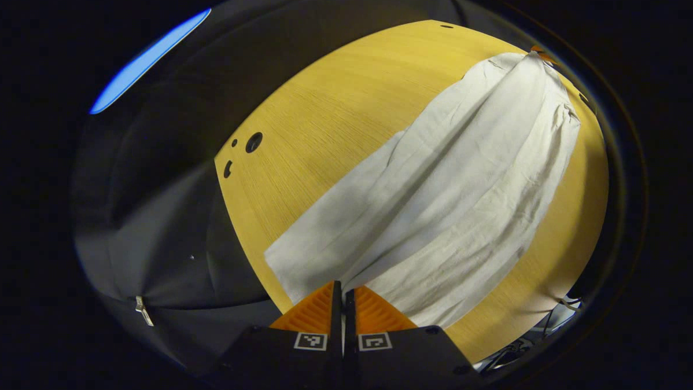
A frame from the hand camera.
| estimated depth of the yellow wooden table at (321,107) | 29.4 cm |
| point (226,291) z distance from camera | 37.2 cm |
| dist point (289,131) to the yellow wooden table at (321,107) | 7.6 cm |
